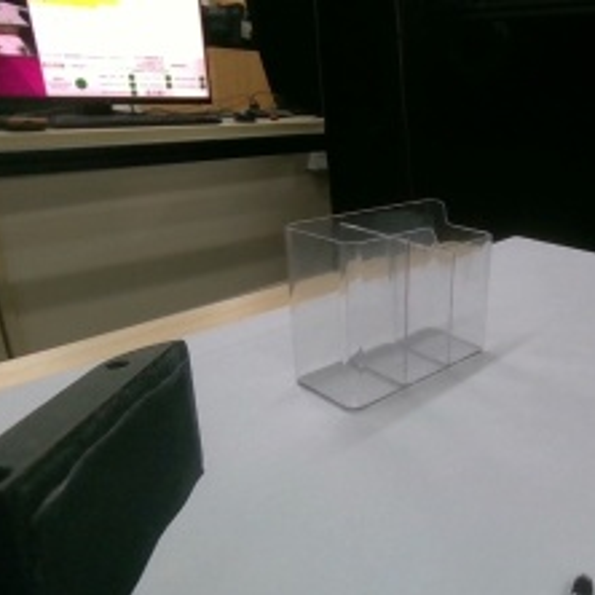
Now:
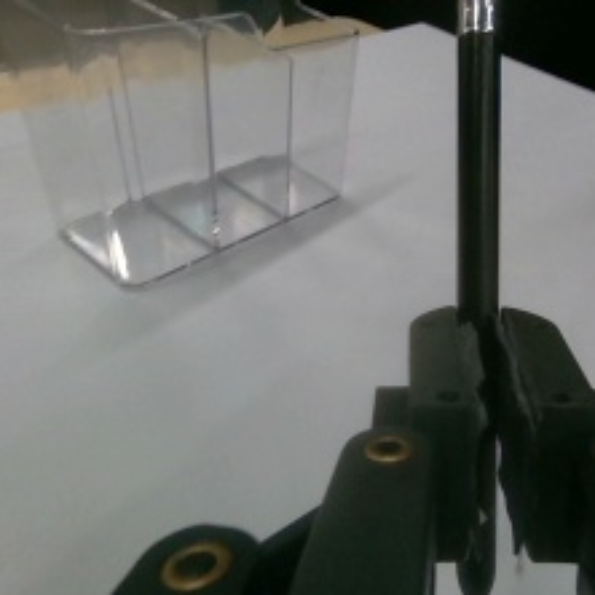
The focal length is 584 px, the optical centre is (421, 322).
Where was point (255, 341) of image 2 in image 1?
[444, 439]
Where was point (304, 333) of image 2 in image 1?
[477, 433]
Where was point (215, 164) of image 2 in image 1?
[408, 329]
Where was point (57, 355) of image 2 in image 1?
[316, 450]
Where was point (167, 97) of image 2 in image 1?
[384, 280]
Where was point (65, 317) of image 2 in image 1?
[315, 430]
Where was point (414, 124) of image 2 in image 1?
[525, 301]
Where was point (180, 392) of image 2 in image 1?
[401, 469]
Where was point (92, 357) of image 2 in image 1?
[338, 451]
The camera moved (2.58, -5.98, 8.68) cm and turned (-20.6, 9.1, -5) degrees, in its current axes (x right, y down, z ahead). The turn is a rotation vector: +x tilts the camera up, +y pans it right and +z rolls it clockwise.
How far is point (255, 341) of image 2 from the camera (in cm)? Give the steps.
In image 1: (444, 439)
Lens distortion: small
With the camera's turn undone = (444, 439) rotated by (20.6, -9.1, 5) degrees = (349, 224)
Shift in y = 224 - 341 = -117 px
Pixels from centre = 224 - 322 = -98 px
Depth = (focal length * move down - pixels from centre * move ahead) / shift = (584 * (-5.98) - (-98) * 8.68) / (-117) = (-3492.32 - (-850.64)) / (-117) = -2641.68 / (-117) = 22.6 cm
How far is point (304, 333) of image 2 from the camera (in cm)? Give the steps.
In image 1: (477, 433)
Lens distortion: small
With the camera's turn undone = (477, 433) rotated by (20.6, -9.1, 5) degrees = (383, 221)
Shift in y = 221 - 333 = -112 px
Pixels from centre = 221 - 322 = -101 px
Depth = (focal length * move down - pixels from centre * move ahead) / shift = (584 * (-5.98) - (-101) * 8.68) / (-112) = (-3492.32 - (-876.68)) / (-112) = -2615.64 / (-112) = 23.4 cm
